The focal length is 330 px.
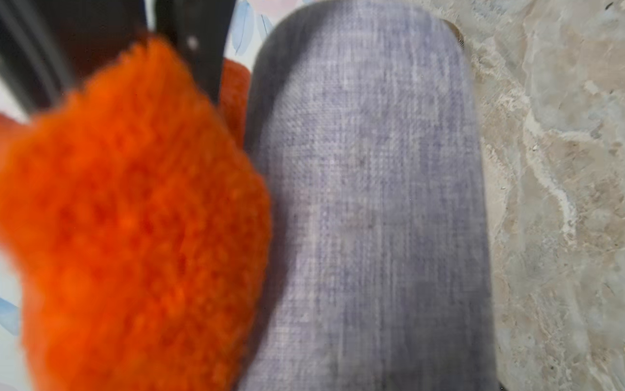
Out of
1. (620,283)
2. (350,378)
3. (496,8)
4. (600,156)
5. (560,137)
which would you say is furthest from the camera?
(496,8)

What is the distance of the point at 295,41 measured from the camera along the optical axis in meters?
0.080

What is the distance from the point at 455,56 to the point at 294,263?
65 mm

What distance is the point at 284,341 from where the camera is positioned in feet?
0.220

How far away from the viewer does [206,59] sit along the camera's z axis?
0.070 metres

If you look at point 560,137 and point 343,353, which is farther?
point 560,137

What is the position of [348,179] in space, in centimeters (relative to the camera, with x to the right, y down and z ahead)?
(0.8, -0.3, 7.1)

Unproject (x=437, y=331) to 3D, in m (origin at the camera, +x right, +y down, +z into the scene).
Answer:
(0.027, 0.027, 0.066)

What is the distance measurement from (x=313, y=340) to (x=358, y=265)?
1.6cm

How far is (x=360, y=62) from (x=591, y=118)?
0.643ft

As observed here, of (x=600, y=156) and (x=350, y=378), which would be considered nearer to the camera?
(x=350, y=378)

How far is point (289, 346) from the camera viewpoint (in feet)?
0.219

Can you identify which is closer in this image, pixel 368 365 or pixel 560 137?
pixel 368 365

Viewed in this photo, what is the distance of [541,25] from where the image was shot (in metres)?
0.223

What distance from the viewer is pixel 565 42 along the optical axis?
0.673ft

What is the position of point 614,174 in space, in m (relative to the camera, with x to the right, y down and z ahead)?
(0.175, -0.011, 0.164)

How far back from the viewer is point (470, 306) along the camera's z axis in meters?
0.068

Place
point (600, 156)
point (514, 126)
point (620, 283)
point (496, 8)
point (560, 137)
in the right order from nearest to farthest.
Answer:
point (620, 283), point (600, 156), point (560, 137), point (514, 126), point (496, 8)

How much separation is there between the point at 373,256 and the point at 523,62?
0.245 m

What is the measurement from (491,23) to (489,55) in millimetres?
31

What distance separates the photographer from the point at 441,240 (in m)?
0.070

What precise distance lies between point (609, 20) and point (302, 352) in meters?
0.266

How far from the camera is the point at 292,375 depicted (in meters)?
0.066
